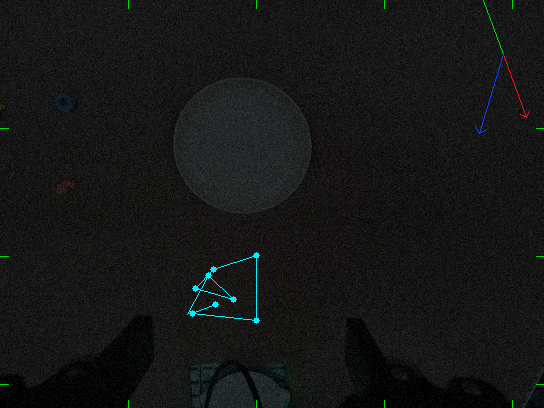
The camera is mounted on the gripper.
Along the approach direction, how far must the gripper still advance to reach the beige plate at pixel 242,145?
342mm
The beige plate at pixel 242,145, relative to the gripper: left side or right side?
left
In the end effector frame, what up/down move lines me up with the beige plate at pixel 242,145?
111mm up
